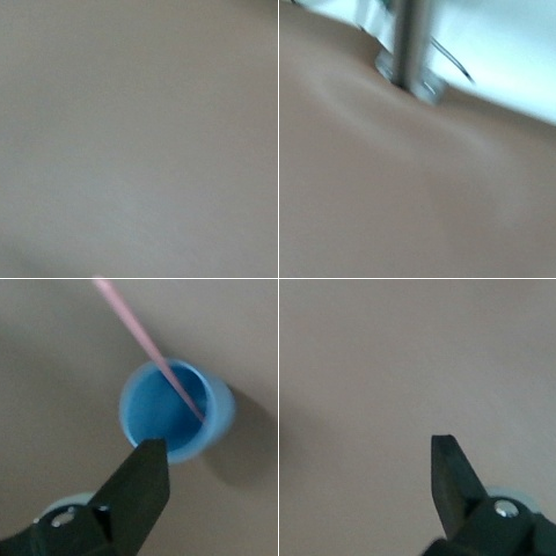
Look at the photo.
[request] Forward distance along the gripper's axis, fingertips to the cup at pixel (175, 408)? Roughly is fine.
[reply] 264 millimeters
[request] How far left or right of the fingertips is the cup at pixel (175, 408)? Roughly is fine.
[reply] left by 138 millimeters
